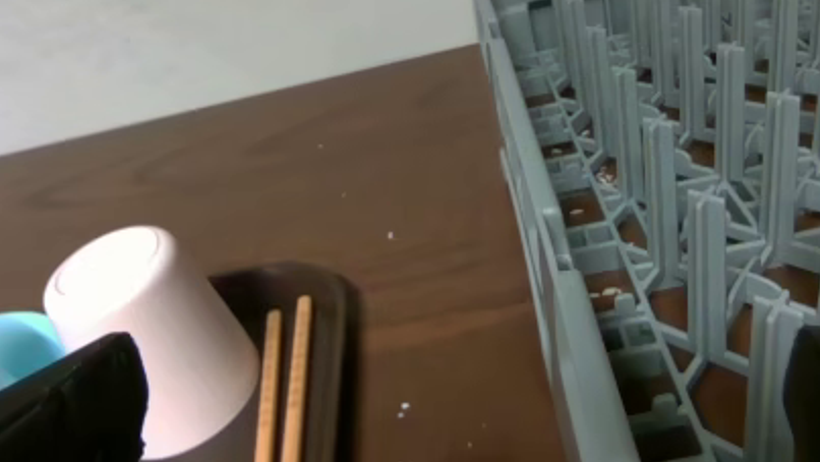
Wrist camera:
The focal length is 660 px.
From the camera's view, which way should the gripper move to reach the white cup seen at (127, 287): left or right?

Left

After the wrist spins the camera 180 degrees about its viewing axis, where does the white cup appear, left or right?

Right

